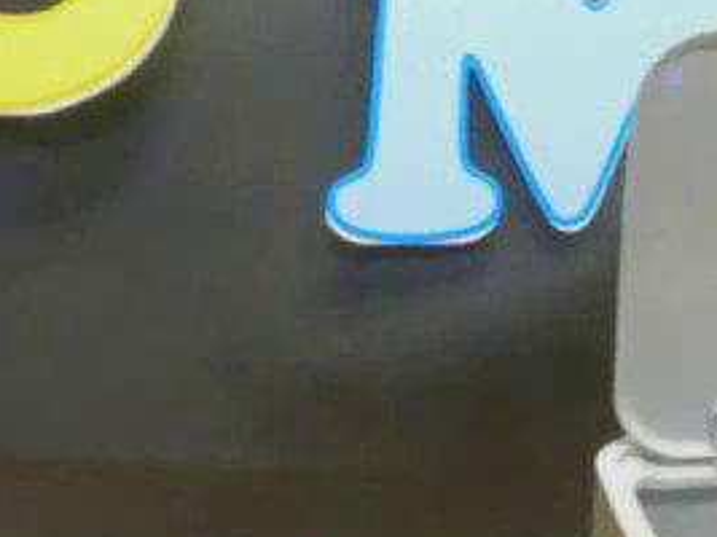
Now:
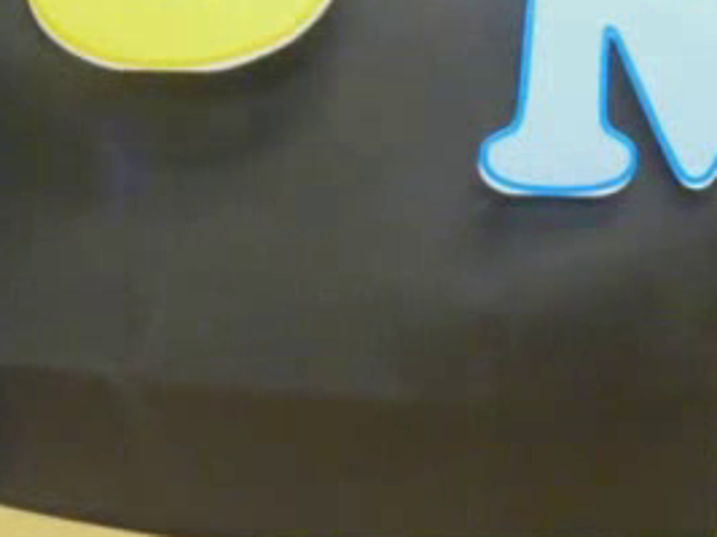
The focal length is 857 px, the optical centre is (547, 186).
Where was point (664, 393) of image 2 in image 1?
[539, 458]
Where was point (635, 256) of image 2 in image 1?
[503, 308]
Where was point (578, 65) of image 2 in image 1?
[435, 97]
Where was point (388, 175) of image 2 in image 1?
[232, 224]
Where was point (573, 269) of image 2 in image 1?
[435, 325]
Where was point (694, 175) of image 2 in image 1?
[566, 217]
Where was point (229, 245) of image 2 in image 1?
[64, 303]
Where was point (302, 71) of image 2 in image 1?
[141, 111]
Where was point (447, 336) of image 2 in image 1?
[301, 400]
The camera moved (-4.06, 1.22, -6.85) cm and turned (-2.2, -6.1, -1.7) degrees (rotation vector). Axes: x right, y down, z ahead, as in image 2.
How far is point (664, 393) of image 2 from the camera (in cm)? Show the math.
Match in image 1: (539, 458)
Lens distortion: too large to triangulate
Depth ≈ 72.7 cm
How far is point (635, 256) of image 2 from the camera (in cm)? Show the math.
Match in image 1: (503, 308)
Lens distortion: too large to triangulate
Depth ≈ 71.6 cm
